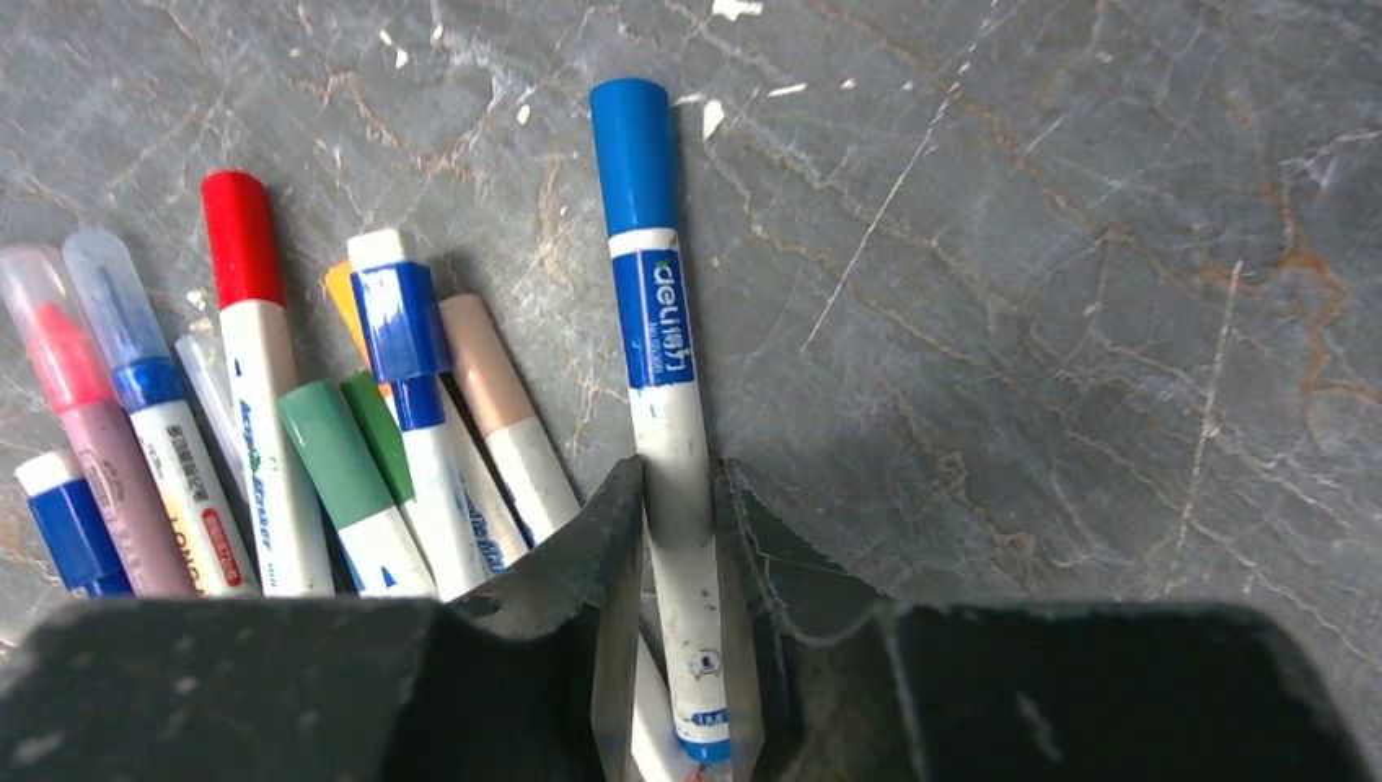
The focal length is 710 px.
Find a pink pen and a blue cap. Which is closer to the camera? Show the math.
Pink pen: at (54, 334), depth ≈ 15.9 cm
Blue cap: at (631, 106), depth ≈ 13.8 cm
Compare the depths: 13.8 < 15.9
Answer: blue cap
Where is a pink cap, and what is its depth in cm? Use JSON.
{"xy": [36, 285], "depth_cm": 15.8}
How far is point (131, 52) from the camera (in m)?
0.163
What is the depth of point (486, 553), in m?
0.151
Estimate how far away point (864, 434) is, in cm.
15.5
